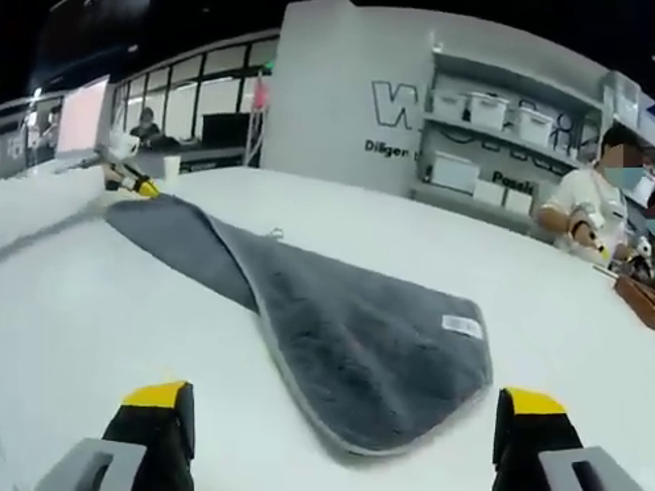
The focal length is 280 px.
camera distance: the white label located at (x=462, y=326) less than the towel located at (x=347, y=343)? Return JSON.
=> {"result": false}
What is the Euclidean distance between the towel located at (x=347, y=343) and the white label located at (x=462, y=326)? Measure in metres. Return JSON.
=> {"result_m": 0.150}
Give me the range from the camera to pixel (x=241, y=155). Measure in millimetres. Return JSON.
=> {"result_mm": 2997}
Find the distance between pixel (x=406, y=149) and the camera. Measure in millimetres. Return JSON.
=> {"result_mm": 2535}
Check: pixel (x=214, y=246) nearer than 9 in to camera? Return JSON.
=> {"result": false}
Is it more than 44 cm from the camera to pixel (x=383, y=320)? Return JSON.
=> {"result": false}
